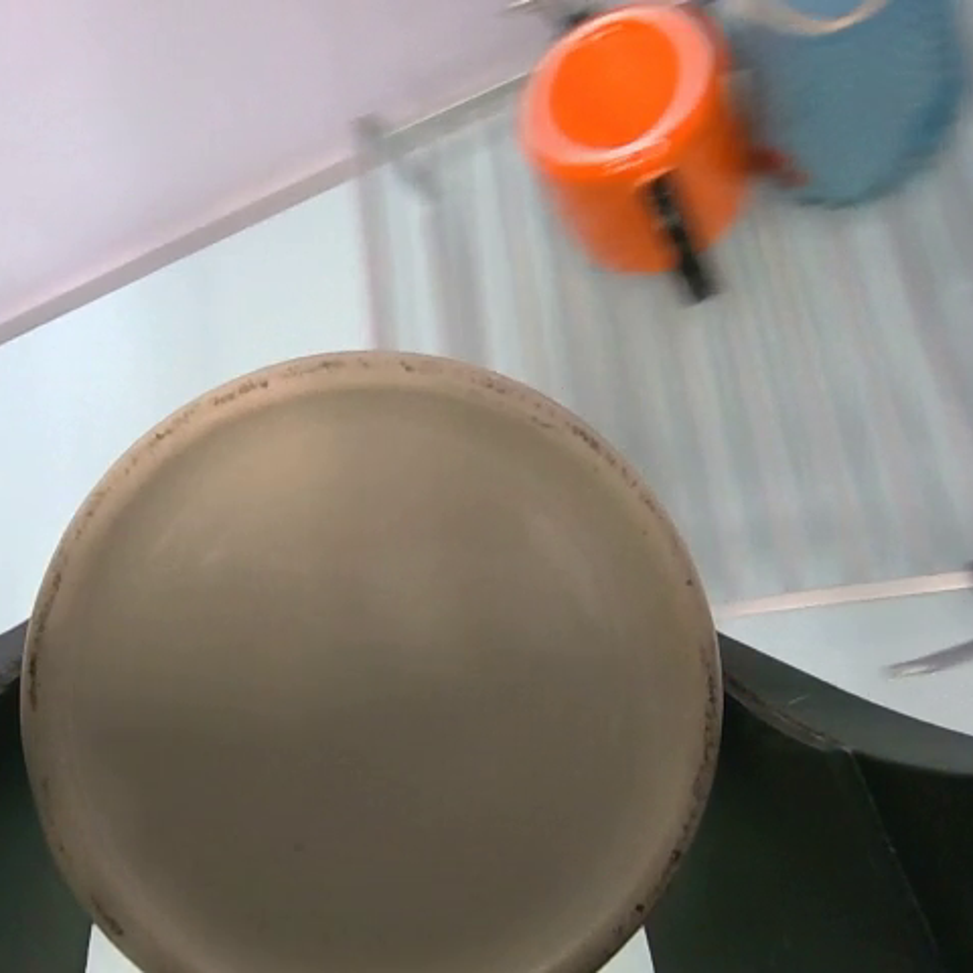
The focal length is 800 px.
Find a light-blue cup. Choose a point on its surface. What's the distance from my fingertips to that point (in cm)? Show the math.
Where the fingertips would meet: pixel (369, 581), depth ≈ 14.9 cm
Light-blue cup: pixel (856, 86), depth ≈ 28.0 cm
Forward = object depth − fingertip depth = 28.0 − 14.9 = 13.1 cm
Right of the fingertips ≈ 17.3 cm
Down from the fingertips ≈ -16.2 cm
Total distance = √(forward² + right² + down²) = √(13.1² + 17.3² + (-16.2)²) = 27.1 cm
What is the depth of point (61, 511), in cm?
64.1
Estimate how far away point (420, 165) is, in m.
0.524
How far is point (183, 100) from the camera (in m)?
0.497
